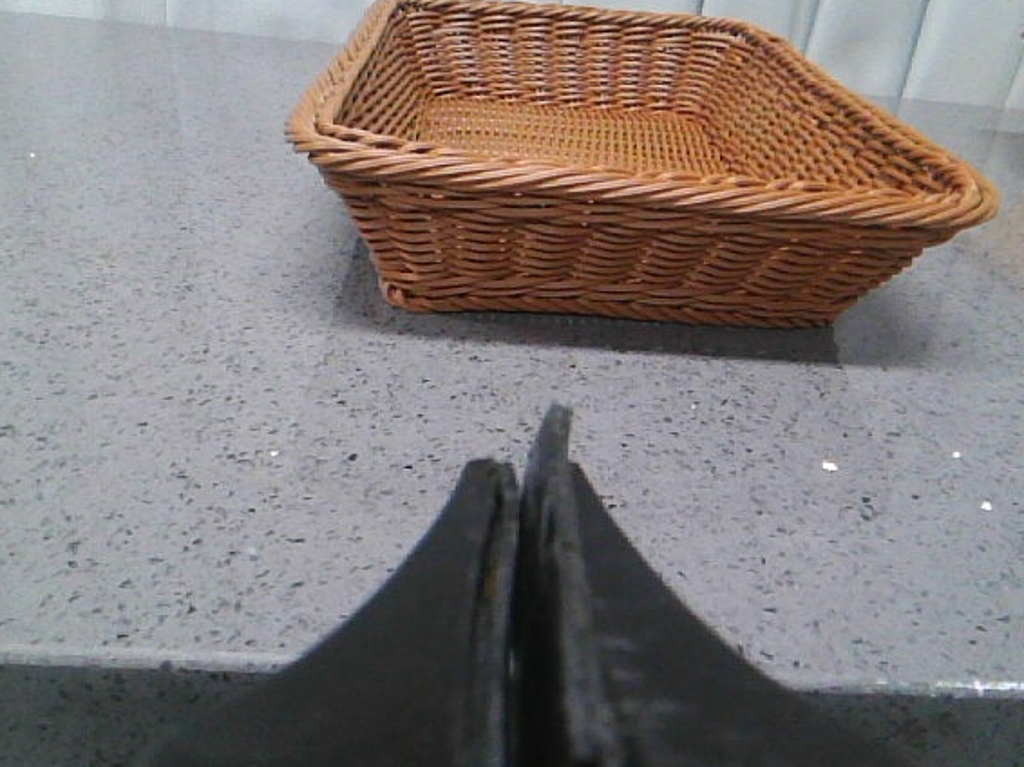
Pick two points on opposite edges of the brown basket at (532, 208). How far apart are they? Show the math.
Physical size ≈ 23.4 cm
Edge pixels: (298, 148), (983, 177)
Size in pixels = sqrt((983 - 298)^2 + (177 - 148)^2) = 686 px
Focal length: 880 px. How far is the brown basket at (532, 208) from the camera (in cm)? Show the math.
Depth = focal length * physical size / size in pixels = 880 * 23.4 / 686 = 30.0 cm
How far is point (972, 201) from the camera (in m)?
0.29
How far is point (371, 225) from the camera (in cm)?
29.3
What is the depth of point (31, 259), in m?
0.33
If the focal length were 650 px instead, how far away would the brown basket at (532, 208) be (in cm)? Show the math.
Depth = focal length * physical size / size in pixels = 650 * 23.4 / 686 = 22.2 cm
